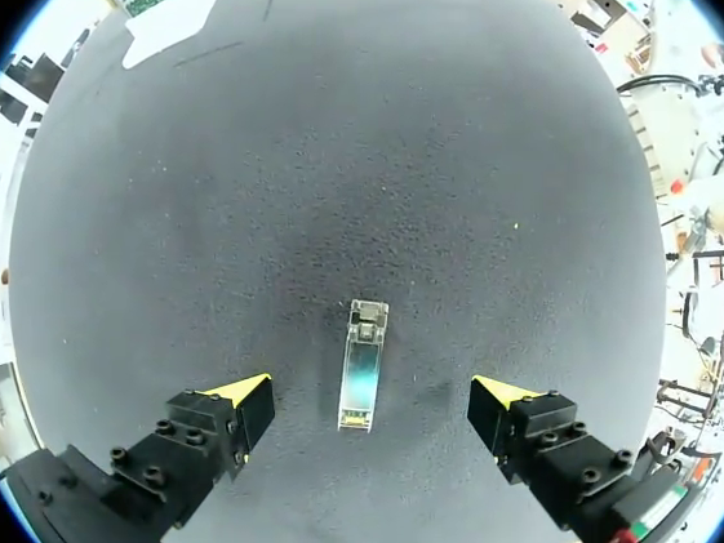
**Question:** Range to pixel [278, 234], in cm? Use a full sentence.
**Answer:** Relative to the camera, pixel [278, 234] sits at a depth of 10.7 cm.

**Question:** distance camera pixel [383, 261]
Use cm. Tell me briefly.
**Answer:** Pixel [383, 261] has a depth from the camera of 10.8 cm.

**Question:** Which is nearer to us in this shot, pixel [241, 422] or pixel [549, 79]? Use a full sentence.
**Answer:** Of the two, pixel [241, 422] and pixel [549, 79], the one nearest the camera is pixel [241, 422].

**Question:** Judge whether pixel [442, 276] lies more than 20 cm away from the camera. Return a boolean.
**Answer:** False

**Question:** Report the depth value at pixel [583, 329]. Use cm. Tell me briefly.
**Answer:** Judging by eye, pixel [583, 329] is 11.3 cm from the camera.

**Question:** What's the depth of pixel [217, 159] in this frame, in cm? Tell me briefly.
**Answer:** The camera sees pixel [217, 159] at a depth of 10.8 cm.

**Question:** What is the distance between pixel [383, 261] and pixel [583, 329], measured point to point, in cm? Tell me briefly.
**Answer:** The distance separating pixel [383, 261] and pixel [583, 329] is roughly 12.1 cm.

